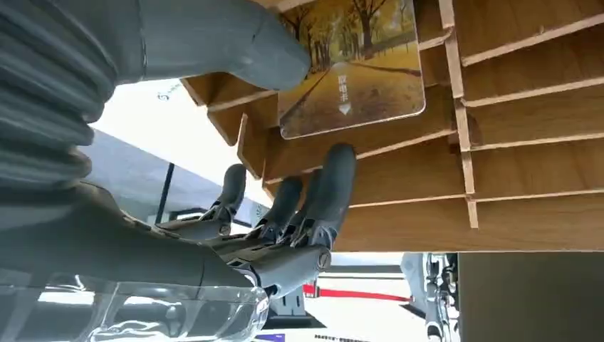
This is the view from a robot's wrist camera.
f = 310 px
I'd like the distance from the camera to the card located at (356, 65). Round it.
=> 11 cm
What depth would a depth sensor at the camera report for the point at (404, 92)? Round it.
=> 10 cm
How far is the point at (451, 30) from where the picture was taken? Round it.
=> 10 cm
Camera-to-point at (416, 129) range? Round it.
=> 14 cm
